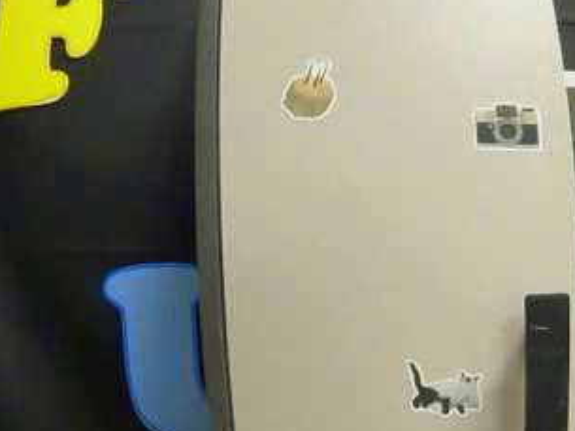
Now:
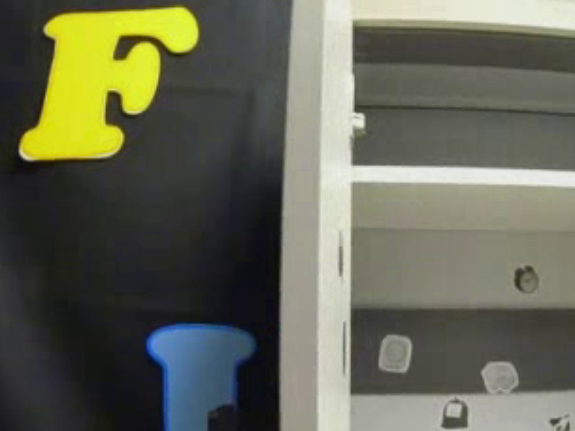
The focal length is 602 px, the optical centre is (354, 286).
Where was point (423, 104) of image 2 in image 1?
hidden
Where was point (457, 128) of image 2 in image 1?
hidden
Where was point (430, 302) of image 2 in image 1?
hidden
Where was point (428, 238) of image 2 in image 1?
hidden
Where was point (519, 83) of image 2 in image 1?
hidden
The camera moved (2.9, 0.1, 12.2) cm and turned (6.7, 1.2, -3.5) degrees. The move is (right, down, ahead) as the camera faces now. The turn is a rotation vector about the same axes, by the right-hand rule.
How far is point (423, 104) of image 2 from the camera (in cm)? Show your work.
Same point in image 1: hidden, so can't triangulate
Estimated depth ≈ 71.3 cm
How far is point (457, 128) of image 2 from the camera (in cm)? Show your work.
Same point in image 1: hidden, so can't triangulate
Estimated depth ≈ 72.9 cm
